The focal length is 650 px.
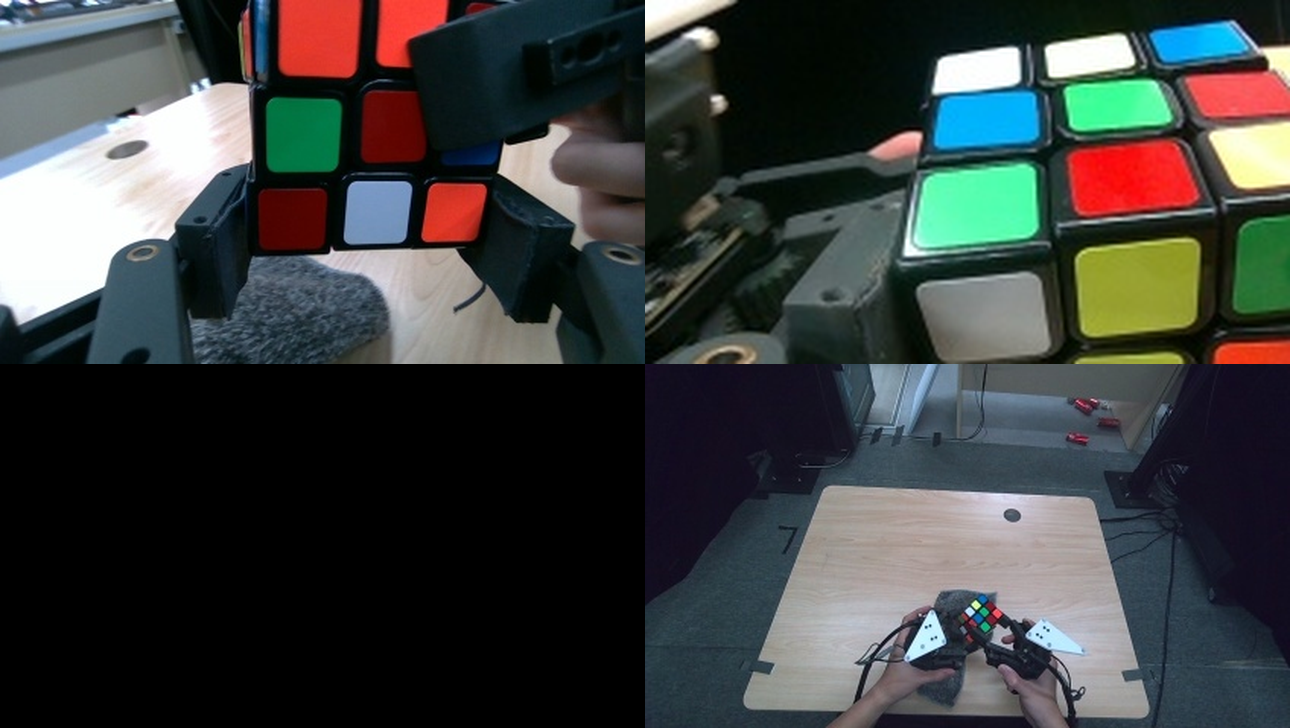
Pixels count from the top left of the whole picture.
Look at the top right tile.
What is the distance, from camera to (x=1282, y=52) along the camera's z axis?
0.550 meters

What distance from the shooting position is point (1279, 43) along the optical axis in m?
1.345

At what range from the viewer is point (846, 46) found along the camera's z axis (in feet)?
3.944

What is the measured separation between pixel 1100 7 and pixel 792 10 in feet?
2.323

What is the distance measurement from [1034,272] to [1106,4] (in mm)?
1516

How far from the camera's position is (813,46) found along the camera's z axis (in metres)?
1.164

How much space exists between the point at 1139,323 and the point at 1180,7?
4.940 feet

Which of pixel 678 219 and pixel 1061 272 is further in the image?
pixel 678 219

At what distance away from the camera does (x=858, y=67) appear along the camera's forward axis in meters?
1.220

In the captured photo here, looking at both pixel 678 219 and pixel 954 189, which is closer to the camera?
pixel 954 189

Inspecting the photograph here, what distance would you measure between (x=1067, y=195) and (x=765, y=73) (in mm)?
1111

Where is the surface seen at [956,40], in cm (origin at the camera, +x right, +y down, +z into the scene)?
(-1.6, -28.7, 134.0)

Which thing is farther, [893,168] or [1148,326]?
[893,168]

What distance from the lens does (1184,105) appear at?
0.087m

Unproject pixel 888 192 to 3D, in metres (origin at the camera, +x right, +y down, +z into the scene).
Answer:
(-0.020, 0.003, 0.180)

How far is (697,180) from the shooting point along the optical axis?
0.508 feet

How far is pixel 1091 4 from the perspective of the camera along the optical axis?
1490 millimetres
